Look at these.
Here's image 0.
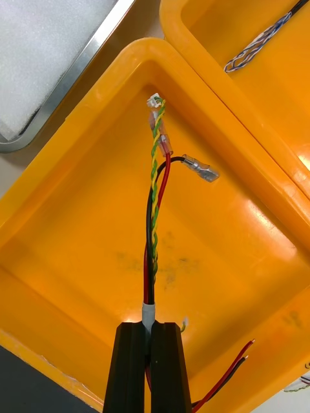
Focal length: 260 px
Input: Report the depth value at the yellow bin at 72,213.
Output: Somewhere near 28.2cm.
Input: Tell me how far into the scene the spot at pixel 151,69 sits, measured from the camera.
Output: 20.2cm or so.
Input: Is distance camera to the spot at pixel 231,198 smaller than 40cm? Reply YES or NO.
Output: YES
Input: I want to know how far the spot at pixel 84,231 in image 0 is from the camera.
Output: Roughly 28.8cm.
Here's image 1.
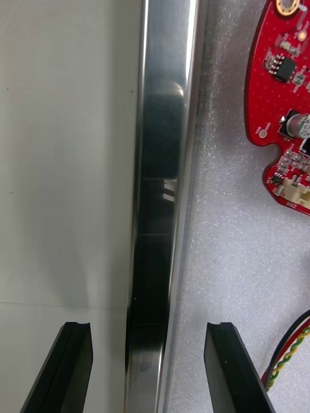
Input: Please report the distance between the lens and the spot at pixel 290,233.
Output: I'd say 9.6cm.
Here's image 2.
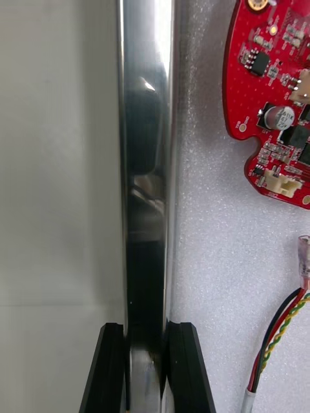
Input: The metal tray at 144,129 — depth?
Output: Roughly 6.4cm from the viewpoint.
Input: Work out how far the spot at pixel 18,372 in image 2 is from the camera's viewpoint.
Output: The spot at pixel 18,372 in image 2 sits about 12.1cm away.
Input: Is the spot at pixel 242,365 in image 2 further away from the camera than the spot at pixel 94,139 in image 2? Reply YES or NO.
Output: YES
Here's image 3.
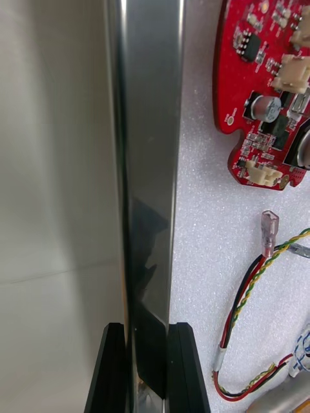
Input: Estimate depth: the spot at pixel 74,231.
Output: Approximately 10.4cm.
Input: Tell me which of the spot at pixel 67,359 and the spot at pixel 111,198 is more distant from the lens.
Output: The spot at pixel 67,359, I'd say.
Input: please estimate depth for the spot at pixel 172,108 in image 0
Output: About 25.3cm.
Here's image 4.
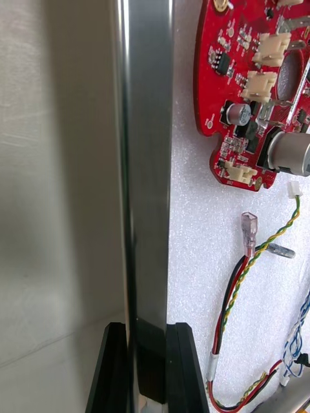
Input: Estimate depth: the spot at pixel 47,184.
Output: I'd estimate 9.0cm.
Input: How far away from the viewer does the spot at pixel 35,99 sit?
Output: I'd estimate 7.9cm.
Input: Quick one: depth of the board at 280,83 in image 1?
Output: The board at 280,83 in image 1 sits about 6.7cm away.
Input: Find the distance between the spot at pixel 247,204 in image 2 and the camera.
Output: Roughly 10.2cm from the viewpoint.
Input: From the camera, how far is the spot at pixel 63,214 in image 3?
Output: About 9.9cm from the camera.
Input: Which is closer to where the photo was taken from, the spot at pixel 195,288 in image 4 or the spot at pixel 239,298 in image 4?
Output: It's the spot at pixel 195,288 in image 4.
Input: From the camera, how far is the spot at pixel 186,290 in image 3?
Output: Approximately 16.0cm.
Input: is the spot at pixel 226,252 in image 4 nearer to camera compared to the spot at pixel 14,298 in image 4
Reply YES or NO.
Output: NO
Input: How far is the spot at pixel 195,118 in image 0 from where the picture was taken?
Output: It's about 22.5cm away.
